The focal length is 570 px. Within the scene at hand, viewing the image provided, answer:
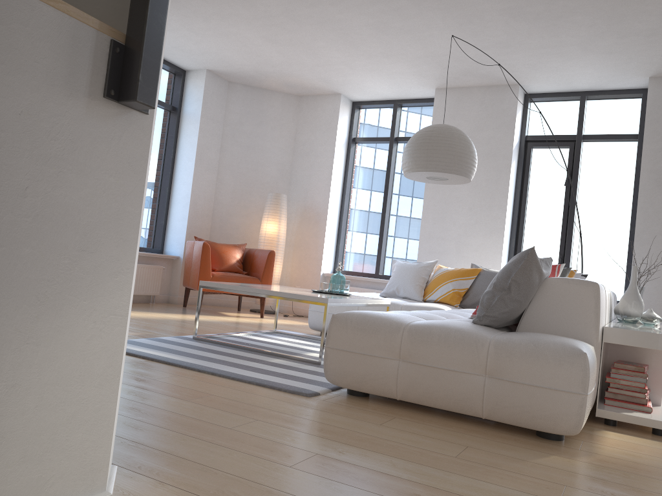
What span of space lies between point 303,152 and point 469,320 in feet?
16.6

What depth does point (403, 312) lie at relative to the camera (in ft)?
11.0

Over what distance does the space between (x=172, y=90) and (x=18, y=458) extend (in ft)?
22.9

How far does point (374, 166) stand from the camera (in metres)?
7.84

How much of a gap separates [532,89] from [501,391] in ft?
16.8

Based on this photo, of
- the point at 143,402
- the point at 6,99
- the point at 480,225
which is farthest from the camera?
the point at 480,225

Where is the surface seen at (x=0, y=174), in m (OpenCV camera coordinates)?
(-0.56, -0.13, 0.97)

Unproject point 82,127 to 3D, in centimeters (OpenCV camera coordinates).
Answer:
(-48, -23, 110)

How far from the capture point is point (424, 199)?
697 centimetres

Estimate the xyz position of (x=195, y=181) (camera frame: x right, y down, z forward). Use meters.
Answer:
(-1.72, -0.84, 7.26)

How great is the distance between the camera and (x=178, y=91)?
7393 millimetres

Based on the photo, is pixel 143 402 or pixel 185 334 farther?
pixel 185 334

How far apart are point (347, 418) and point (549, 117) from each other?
5533 mm

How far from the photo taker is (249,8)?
5.39 metres

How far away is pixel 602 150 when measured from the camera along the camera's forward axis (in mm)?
6517

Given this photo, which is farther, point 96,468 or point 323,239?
point 323,239

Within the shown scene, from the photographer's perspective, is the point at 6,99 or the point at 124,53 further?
the point at 124,53

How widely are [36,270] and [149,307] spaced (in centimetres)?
553

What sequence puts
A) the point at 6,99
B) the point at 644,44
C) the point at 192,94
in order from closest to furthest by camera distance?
1. the point at 6,99
2. the point at 644,44
3. the point at 192,94

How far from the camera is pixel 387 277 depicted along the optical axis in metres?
7.47

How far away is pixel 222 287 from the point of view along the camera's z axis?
4.14 meters

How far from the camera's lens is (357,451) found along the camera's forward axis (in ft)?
6.64

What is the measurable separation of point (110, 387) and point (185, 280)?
220 inches
